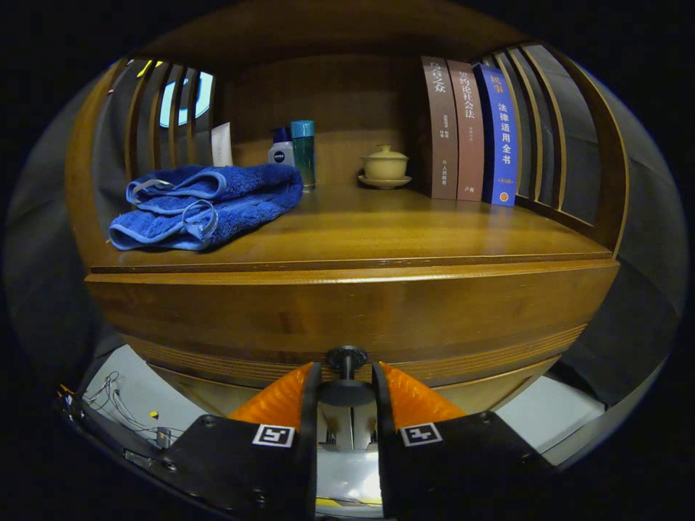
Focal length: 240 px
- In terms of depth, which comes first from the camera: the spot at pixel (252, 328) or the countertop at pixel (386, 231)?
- Should be the spot at pixel (252, 328).
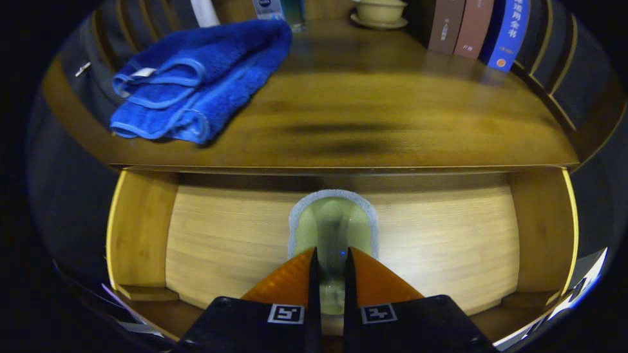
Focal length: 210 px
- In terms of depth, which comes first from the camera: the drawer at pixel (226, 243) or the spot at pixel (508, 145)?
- Should be the spot at pixel (508, 145).
